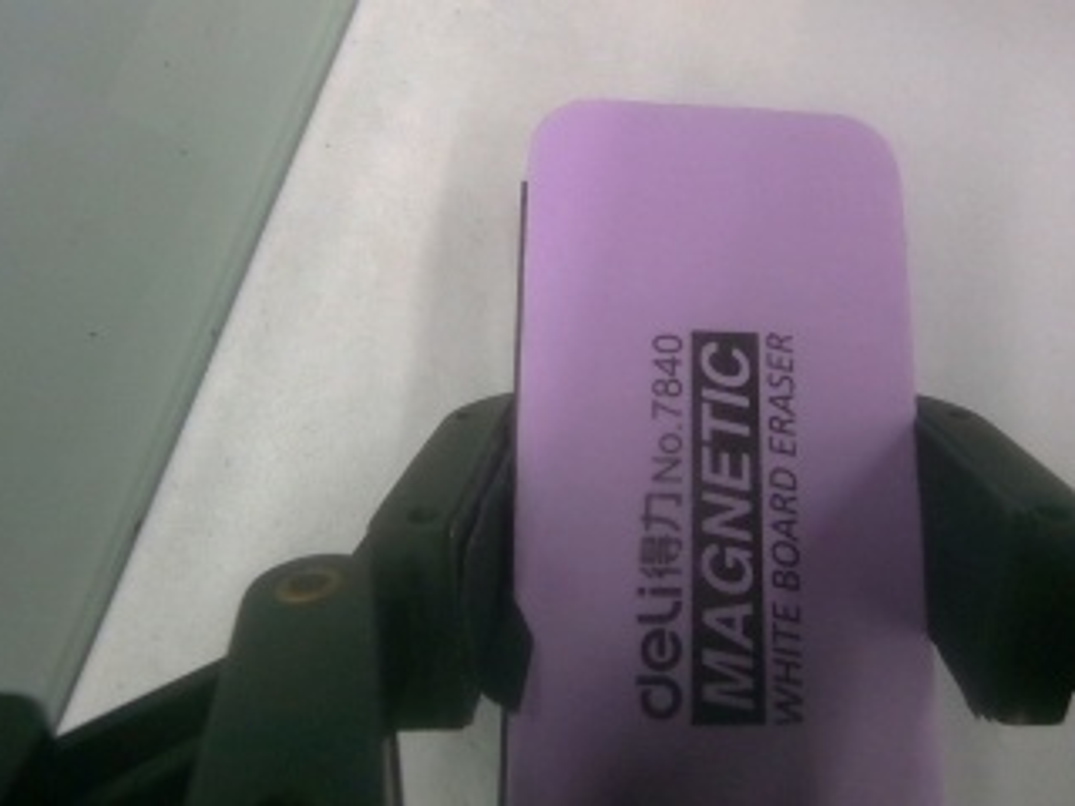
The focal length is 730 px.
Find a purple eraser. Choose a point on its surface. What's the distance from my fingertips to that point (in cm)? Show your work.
Where the fingertips would meet: pixel (697, 451), depth ≈ 11.4 cm
Purple eraser: pixel (720, 532), depth ≈ 7.6 cm
Ahead = object depth − fingertip depth = 7.6 − 11.4 = -3.8 cm
Right of the fingertips ≈ -0.1 cm
Down from the fingertips ≈ 0.6 cm
Total distance = √(ahead² + right² + down²) = √((-3.8)² + (-0.1)² + 0.6²) = 3.8 cm
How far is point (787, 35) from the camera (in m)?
0.134
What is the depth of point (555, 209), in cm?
8.1
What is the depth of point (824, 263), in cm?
8.2
